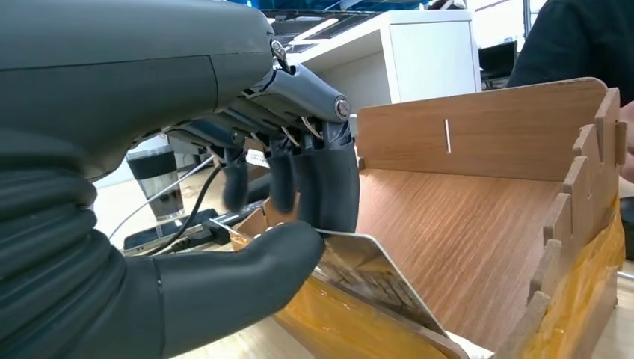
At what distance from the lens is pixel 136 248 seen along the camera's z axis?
17.77 inches

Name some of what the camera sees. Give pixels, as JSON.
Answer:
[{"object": "thin glossy card", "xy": [366, 273]}, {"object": "plywood box", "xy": [478, 217]}]

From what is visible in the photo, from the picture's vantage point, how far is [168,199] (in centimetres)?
62.8

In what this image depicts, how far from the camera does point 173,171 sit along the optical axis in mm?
624
